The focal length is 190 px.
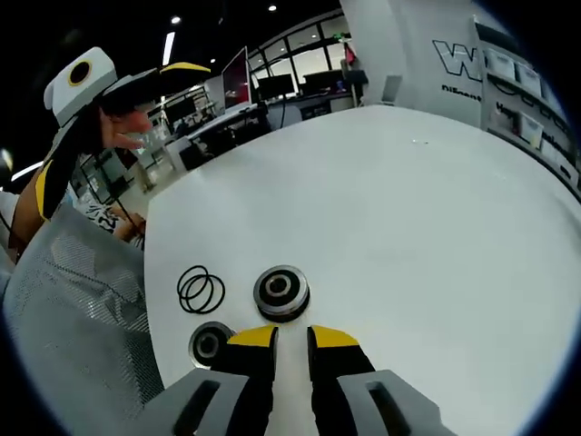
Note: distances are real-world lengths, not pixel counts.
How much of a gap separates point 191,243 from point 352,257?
20.0 centimetres

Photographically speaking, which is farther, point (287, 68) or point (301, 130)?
point (287, 68)

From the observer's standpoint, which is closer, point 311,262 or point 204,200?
point 311,262

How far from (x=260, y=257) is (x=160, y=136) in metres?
4.273

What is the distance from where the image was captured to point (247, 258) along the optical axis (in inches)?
7.47

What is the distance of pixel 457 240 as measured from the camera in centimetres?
14.0

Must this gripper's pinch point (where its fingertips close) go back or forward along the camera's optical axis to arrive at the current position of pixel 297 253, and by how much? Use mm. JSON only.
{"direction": "forward", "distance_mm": 54}

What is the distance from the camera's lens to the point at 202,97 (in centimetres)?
301.6

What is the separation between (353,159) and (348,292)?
9.36 inches

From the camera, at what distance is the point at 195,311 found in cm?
15.3

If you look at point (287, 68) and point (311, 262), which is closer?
point (311, 262)

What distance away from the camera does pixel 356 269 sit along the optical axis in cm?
15.3

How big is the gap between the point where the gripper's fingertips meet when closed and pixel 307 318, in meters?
0.010

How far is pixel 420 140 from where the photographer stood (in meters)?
0.322

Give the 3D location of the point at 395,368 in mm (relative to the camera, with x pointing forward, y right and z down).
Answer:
(88, 67, 89)

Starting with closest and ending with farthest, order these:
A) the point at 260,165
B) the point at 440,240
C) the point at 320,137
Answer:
1. the point at 440,240
2. the point at 260,165
3. the point at 320,137

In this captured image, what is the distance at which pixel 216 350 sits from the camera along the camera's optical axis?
4.20 inches

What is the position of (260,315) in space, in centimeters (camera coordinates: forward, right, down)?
(14.2, -2.6, 6.7)

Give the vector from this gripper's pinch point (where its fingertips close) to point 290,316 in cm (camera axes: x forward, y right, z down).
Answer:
(0.2, -0.6, -0.1)

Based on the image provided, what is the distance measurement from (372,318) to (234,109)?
80.4cm

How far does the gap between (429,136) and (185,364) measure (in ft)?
1.907

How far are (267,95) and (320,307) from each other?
2.443 meters

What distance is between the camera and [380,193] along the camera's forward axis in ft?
0.708

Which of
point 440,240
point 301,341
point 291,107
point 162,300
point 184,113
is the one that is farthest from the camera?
point 184,113

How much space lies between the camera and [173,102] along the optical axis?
111.23 inches

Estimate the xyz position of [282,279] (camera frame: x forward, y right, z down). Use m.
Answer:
(0.140, -0.008, 0.036)

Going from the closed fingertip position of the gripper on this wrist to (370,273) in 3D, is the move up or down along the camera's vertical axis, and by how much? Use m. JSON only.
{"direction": "up", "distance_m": 0.027}
